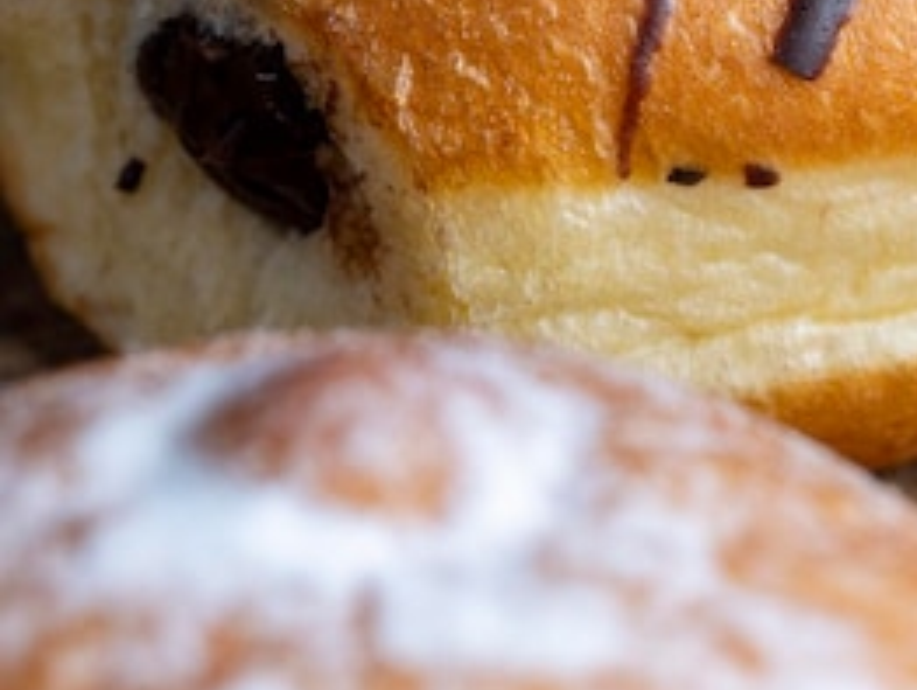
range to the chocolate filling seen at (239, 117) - 28.6 cm
